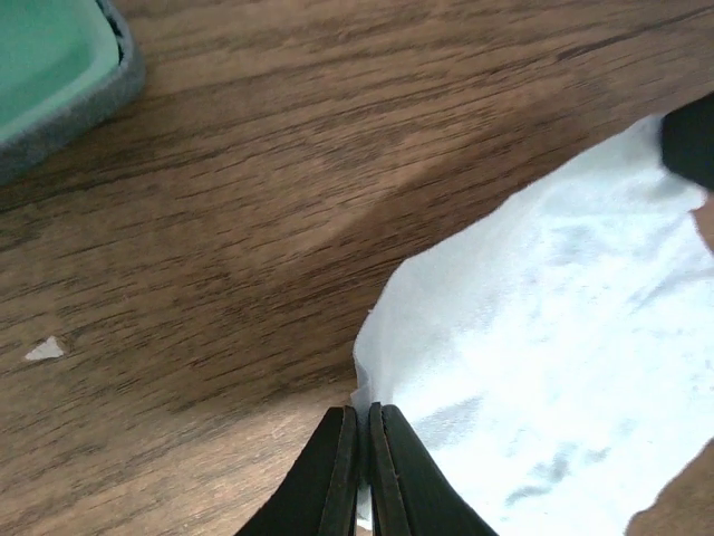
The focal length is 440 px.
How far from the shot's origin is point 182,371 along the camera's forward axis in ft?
0.36

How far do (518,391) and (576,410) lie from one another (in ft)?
0.07

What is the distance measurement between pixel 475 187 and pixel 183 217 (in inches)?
3.03

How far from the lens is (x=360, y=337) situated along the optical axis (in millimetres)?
117

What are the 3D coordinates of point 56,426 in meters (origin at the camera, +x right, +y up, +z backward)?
(-0.074, -0.037, -0.105)

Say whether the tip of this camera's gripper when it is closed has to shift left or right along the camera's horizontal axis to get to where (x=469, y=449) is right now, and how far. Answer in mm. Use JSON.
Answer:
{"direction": "right", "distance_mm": 31}

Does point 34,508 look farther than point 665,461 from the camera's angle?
No

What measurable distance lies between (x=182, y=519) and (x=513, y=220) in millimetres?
121

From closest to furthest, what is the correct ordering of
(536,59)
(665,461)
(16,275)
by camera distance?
(16,275), (536,59), (665,461)

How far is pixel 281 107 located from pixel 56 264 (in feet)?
0.21

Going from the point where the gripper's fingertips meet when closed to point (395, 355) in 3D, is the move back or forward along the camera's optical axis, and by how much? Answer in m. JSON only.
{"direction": "forward", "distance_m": 0.024}

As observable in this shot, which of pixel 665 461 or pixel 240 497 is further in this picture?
pixel 665 461

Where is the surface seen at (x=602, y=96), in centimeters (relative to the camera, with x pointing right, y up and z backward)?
(7.1, 5.1, -12.6)

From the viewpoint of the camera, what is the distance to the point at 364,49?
110 millimetres

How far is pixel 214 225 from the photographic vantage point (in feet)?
0.35

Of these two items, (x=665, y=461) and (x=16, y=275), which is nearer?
(x=16, y=275)

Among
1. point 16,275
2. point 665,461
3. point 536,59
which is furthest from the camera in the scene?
point 665,461

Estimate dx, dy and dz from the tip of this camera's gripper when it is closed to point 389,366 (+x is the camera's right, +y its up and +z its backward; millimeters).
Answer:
(7, 9, -23)

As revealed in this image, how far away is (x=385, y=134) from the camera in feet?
0.37

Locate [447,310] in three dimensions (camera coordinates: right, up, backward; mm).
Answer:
(24, -11, -121)

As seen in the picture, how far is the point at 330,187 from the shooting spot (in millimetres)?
112

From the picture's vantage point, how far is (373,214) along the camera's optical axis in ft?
0.38

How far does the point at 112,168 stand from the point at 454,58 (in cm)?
9.0

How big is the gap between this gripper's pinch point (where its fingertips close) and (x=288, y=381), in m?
0.03

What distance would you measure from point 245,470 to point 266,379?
0.085ft

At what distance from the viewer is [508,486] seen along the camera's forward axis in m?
0.14

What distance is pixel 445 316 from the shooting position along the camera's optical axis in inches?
4.78
